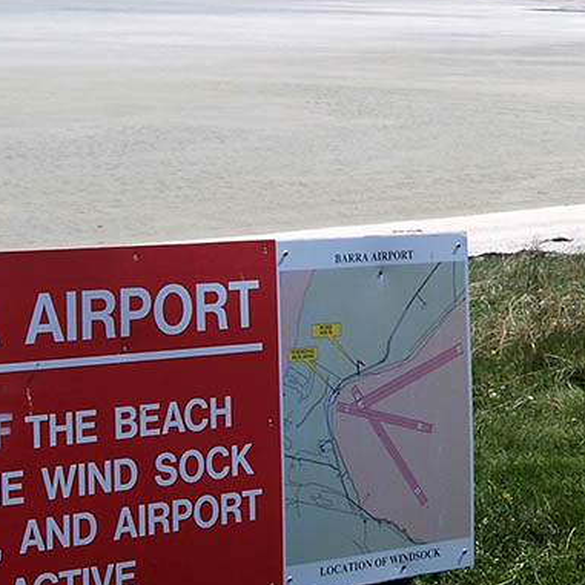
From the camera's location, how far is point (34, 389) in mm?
2596

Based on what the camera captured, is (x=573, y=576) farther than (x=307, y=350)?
Yes

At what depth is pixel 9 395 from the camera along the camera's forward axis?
2571 mm

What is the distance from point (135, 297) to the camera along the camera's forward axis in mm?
2688

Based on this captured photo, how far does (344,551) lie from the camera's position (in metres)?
2.96

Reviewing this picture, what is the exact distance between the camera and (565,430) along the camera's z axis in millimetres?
5571

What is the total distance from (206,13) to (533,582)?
46131mm

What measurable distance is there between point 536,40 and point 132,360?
115ft

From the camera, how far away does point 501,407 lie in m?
5.87

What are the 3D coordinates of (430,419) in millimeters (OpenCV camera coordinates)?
(261, 241, 3039)

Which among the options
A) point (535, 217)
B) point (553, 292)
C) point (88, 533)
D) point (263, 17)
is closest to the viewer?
point (88, 533)

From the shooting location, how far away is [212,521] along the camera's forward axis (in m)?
2.81

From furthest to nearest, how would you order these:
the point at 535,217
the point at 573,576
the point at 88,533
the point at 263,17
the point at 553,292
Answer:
1. the point at 263,17
2. the point at 535,217
3. the point at 553,292
4. the point at 573,576
5. the point at 88,533

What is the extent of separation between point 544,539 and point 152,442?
2264 mm

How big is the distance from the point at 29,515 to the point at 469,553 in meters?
0.92

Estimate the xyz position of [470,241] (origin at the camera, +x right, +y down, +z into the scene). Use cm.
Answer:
(110, -31, 990)

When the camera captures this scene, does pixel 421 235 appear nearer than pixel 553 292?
Yes

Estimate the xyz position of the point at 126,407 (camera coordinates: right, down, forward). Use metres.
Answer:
(-0.28, 0.19, 2.69)

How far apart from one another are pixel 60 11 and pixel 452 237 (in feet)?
154

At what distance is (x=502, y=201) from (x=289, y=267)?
9.88 meters

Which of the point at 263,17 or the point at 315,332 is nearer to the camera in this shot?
the point at 315,332

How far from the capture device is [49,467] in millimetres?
2626

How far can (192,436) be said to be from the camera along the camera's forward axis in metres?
2.76
